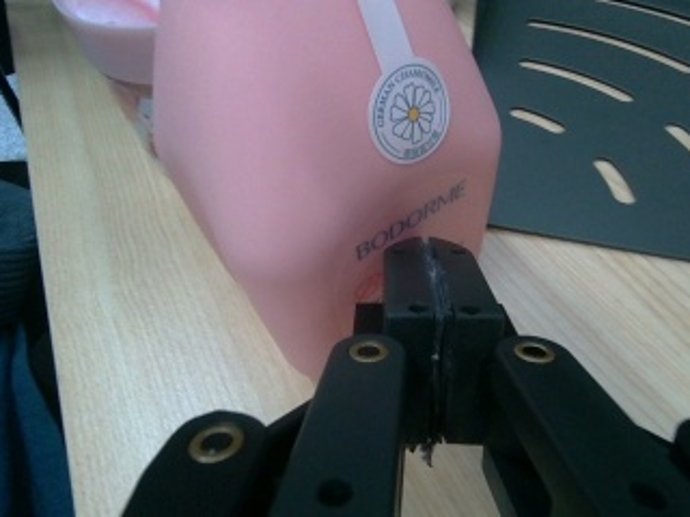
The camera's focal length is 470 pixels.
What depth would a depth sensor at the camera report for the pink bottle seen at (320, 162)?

~86 millimeters

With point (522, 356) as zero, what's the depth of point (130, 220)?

~126 millimeters

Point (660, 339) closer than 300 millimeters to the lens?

Yes

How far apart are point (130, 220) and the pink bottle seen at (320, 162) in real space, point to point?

~137 millimeters

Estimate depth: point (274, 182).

~86 millimeters

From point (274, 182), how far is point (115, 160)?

~167 millimeters

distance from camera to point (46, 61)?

~288 millimeters

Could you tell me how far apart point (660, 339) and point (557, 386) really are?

~101 millimeters

